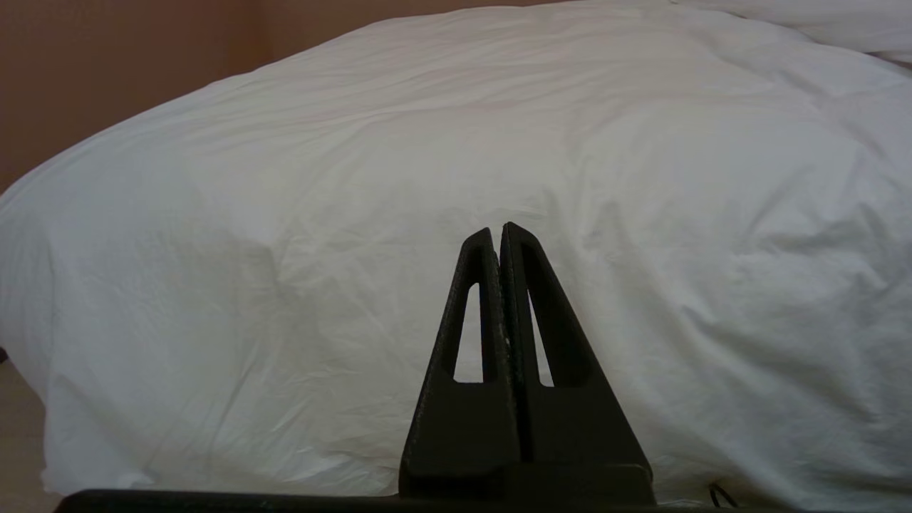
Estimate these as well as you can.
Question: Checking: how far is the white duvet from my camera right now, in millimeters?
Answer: 477

